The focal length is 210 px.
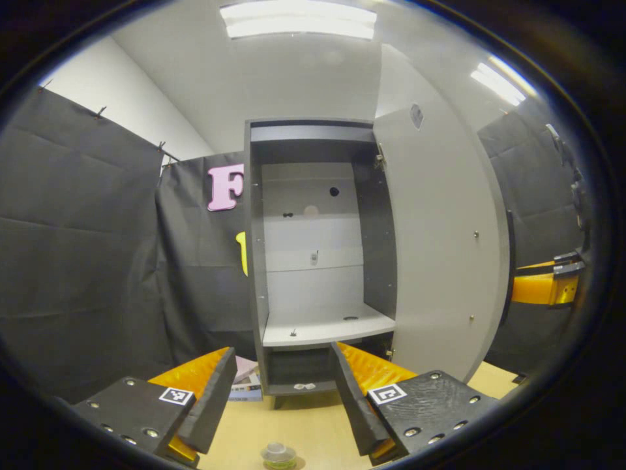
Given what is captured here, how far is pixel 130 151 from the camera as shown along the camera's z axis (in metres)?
0.84

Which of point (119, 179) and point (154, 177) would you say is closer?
point (119, 179)

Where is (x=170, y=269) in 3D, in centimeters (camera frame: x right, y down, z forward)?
(-82.5, 23.5, 99.8)

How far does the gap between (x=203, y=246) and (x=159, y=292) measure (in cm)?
44.8

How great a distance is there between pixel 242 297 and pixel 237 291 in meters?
0.05

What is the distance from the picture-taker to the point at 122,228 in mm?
789

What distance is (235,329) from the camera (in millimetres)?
948

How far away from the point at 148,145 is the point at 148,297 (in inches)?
47.26

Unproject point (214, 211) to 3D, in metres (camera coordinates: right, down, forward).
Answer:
(-0.573, -0.159, 1.124)

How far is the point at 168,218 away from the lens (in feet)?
3.51

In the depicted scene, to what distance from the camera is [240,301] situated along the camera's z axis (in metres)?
1.00

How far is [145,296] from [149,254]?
292mm

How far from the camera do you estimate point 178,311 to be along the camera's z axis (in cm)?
94.6

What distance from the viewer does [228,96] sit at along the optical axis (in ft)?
5.18

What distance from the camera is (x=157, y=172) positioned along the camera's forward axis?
44.45 inches

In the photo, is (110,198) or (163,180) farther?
(163,180)
